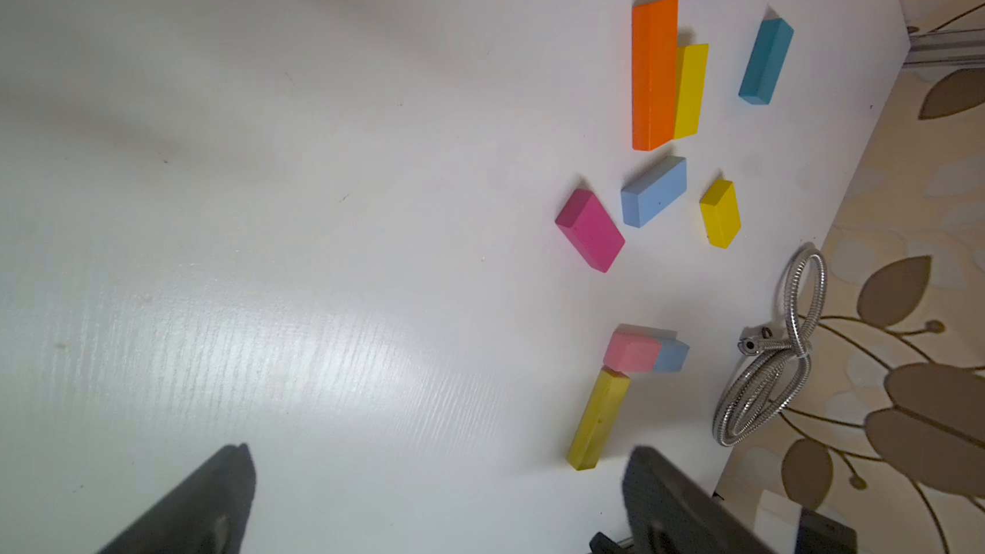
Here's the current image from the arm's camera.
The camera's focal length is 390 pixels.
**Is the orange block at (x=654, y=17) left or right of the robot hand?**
right

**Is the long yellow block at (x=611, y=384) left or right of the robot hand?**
right

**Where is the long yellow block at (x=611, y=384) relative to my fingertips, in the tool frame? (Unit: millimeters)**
right: 151 millimeters, down: 167 millimeters, forward: 190 millimeters

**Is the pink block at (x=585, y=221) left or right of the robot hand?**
right

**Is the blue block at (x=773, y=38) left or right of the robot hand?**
right

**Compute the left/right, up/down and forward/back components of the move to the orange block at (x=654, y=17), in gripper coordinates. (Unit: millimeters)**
right: 137 millimeters, up: 100 millimeters, forward: 219 millimeters

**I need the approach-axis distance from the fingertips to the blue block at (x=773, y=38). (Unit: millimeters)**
300 millimeters

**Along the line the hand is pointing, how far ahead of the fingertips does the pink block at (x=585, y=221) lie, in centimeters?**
18.1 centimeters

